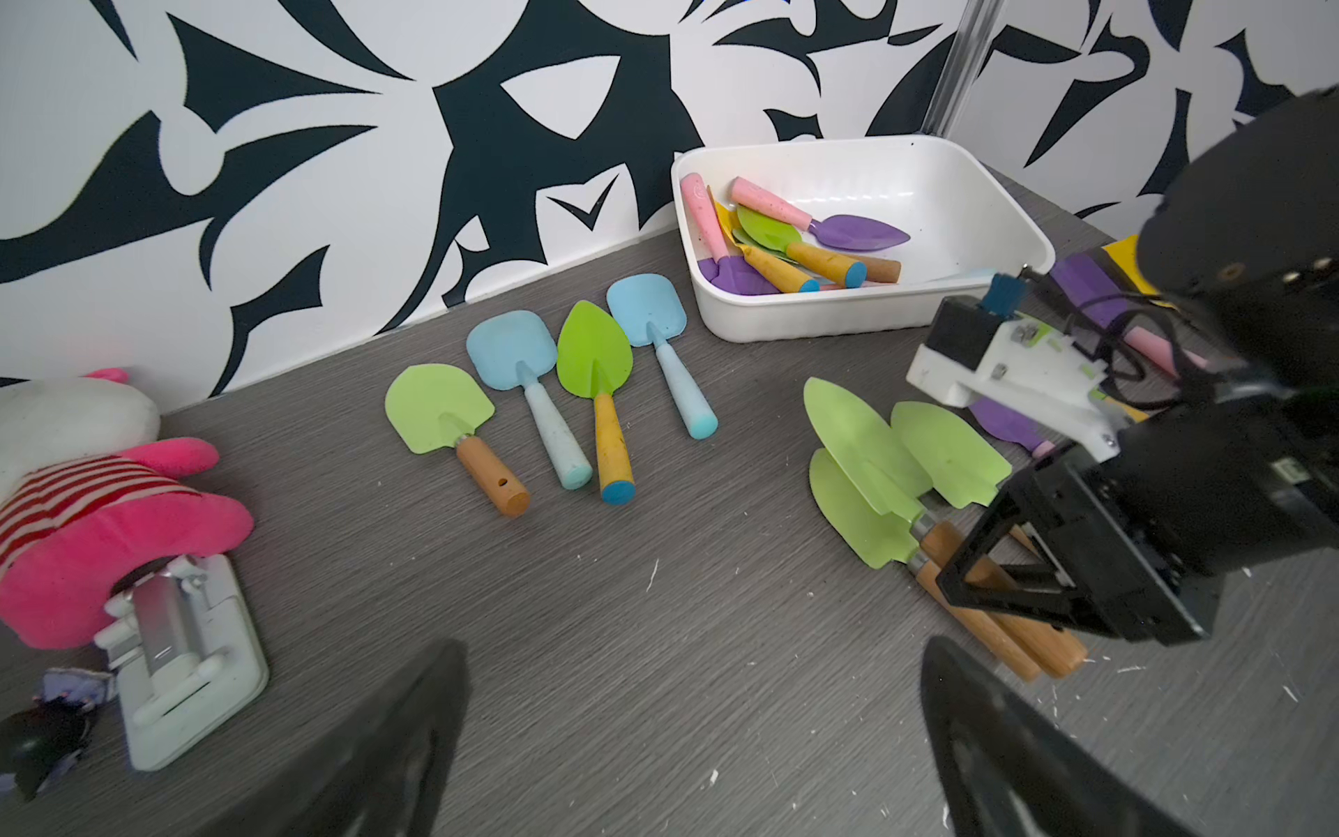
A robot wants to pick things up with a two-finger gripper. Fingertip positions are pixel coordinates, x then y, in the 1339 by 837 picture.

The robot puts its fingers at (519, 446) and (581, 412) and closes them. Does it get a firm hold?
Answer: Yes

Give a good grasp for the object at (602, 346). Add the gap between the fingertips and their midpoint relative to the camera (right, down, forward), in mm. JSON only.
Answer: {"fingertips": [[531, 436], [625, 400]], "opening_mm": 84, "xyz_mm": [-89, 12, 404]}

